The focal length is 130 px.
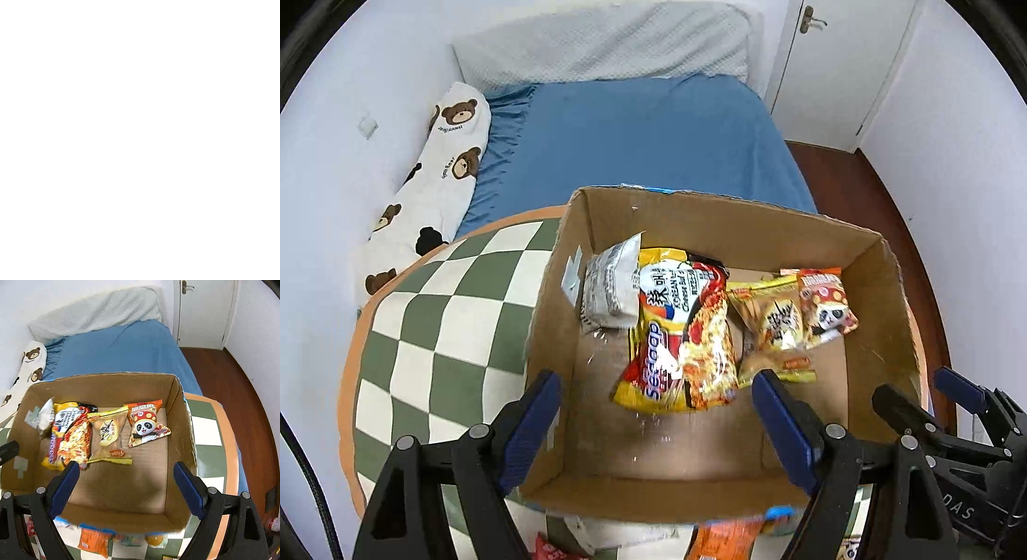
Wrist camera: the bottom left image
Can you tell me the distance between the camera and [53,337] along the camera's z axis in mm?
1095

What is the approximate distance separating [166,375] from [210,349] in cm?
208.5

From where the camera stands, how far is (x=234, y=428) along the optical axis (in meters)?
1.13

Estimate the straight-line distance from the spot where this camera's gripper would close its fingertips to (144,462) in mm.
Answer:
142

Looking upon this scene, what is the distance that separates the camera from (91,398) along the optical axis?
0.938ft

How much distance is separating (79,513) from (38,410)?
0.27m

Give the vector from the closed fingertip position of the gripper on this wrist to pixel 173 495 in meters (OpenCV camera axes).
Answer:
(0.073, 0.085, 0.070)

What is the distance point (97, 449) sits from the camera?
258 millimetres

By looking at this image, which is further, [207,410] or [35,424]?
[207,410]

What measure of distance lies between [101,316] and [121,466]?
4.927 ft

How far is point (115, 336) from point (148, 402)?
3.564ft

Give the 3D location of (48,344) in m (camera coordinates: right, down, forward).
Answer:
(-1.055, -0.924, 1.100)

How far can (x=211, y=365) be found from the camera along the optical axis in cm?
150.2

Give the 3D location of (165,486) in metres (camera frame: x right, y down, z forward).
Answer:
(0.054, 0.131, 0.238)

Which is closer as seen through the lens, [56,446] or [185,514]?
[185,514]

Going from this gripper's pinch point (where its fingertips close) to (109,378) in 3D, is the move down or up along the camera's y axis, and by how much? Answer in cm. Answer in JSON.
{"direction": "up", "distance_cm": 12.0}

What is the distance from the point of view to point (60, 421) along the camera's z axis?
263mm

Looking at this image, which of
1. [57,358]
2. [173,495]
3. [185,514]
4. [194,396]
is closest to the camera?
[185,514]

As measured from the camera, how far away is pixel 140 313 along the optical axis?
1.11 metres

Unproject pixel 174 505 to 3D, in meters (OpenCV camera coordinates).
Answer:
(0.061, 0.138, 0.180)

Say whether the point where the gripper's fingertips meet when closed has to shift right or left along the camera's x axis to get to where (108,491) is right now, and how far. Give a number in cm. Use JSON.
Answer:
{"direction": "left", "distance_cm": 4.8}

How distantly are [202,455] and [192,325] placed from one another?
5.941 ft

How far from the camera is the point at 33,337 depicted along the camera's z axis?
994 mm

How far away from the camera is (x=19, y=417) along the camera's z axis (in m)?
0.20

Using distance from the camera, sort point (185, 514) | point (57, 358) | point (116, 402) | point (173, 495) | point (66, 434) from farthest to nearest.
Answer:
point (57, 358), point (116, 402), point (66, 434), point (173, 495), point (185, 514)

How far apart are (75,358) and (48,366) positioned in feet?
1.03

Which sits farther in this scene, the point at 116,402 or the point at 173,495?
the point at 116,402
